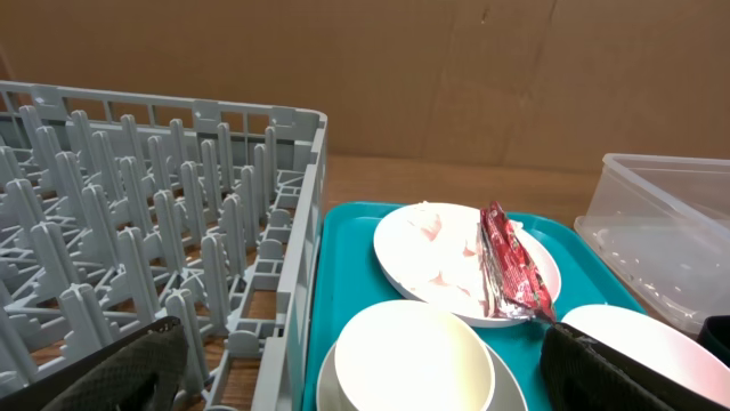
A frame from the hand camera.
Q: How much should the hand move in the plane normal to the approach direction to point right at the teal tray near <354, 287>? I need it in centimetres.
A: Left: 1.1 centimetres; down: 14.7 centimetres
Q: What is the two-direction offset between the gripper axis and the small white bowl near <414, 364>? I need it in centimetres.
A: Right: 2.5 centimetres; down: 7.8 centimetres
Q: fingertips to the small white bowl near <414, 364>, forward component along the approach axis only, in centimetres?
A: 5.9 centimetres
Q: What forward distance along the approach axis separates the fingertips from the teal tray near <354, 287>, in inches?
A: 8.1 inches
